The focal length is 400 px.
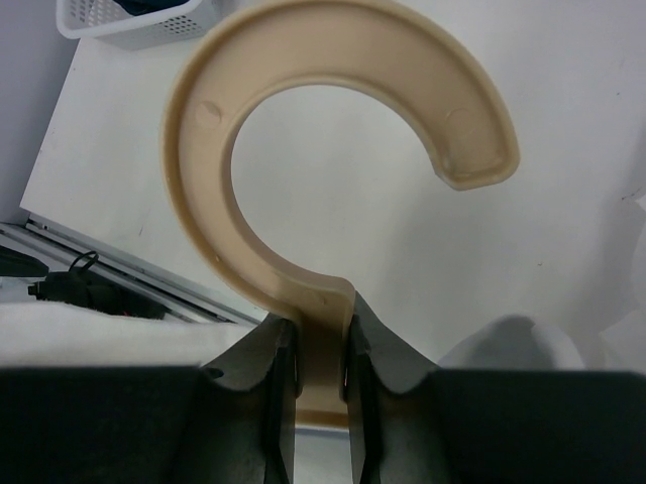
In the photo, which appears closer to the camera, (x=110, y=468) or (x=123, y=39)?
(x=110, y=468)

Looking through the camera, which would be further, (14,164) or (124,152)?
(14,164)

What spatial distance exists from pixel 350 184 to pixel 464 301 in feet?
0.723

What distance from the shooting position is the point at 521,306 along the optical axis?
1.586 feet

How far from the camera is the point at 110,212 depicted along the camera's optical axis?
26.38 inches

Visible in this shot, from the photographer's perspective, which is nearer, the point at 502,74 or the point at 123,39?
the point at 502,74

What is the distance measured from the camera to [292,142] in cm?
59.0

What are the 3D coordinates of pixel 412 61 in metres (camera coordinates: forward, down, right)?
(0.083, -0.039, 0.018)

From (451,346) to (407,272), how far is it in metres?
0.109

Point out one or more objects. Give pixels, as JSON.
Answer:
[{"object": "hanger", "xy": [202, 151]}]

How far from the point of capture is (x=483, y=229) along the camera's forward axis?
505 millimetres

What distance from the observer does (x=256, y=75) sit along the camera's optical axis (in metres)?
0.085

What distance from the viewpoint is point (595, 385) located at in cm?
3.3

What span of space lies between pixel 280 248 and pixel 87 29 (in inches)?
17.53

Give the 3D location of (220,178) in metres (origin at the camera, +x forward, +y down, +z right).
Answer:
(0.094, -0.016, -0.025)

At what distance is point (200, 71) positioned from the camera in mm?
81

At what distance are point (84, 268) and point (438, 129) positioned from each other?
0.717 meters

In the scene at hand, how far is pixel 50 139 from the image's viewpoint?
72.7cm
